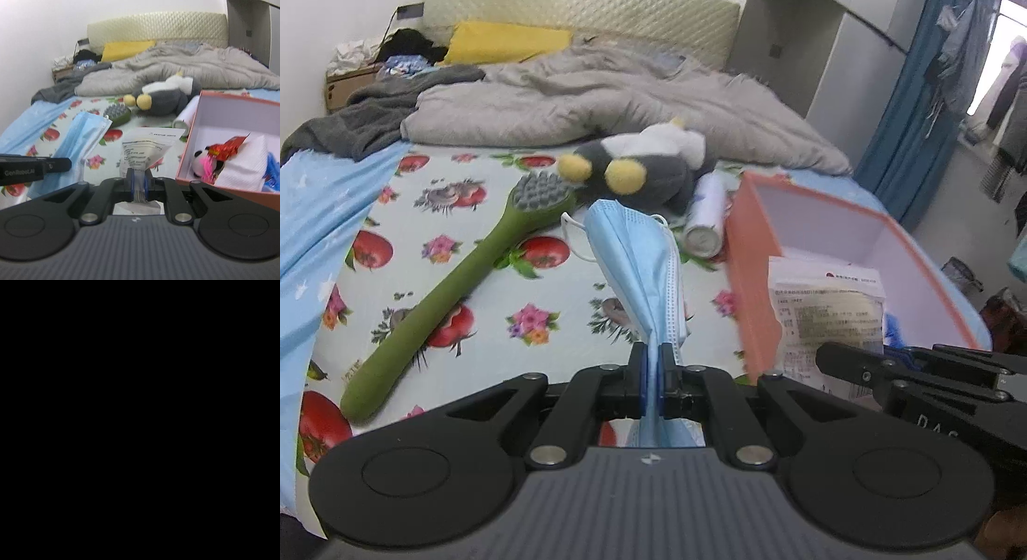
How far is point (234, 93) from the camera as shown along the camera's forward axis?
658 millimetres

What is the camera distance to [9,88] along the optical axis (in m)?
1.119

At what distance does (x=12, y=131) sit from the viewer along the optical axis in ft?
2.177

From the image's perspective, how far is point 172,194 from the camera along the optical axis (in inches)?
3.32

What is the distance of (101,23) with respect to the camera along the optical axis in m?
1.633

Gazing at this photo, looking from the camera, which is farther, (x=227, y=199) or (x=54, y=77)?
(x=54, y=77)

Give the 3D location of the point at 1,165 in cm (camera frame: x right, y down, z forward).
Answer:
(-10.4, 2.0, 8.6)

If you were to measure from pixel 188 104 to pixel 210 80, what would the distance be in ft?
0.933

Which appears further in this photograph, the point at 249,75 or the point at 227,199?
the point at 249,75

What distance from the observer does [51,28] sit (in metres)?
1.451

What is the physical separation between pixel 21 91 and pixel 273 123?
1956 mm

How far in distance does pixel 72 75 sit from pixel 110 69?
1.155 ft

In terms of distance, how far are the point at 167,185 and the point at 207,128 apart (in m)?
0.440

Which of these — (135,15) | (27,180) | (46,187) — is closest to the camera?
(27,180)

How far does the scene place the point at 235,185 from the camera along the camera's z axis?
24.3cm

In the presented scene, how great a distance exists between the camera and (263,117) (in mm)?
385

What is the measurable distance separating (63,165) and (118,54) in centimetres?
175.6

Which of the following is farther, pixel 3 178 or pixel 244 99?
pixel 244 99

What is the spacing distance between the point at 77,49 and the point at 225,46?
202.4 centimetres

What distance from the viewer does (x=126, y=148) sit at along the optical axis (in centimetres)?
16.4

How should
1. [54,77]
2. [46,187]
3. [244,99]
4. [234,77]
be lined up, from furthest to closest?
[54,77] > [234,77] > [244,99] > [46,187]

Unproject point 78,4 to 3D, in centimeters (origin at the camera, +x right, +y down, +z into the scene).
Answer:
(-84.8, -186.8, 148.3)

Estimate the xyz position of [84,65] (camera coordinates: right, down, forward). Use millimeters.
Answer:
(-645, -868, 1644)
